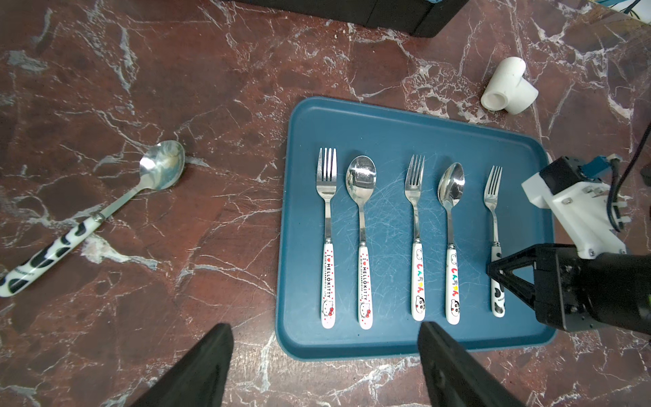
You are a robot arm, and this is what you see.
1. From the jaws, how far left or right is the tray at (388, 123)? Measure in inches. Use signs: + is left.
-3.2
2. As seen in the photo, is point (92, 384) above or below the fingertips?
below
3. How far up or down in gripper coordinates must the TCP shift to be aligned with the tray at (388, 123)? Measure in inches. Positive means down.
-1.6
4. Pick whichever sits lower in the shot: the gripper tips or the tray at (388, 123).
the gripper tips
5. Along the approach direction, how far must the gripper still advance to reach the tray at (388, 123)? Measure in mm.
241
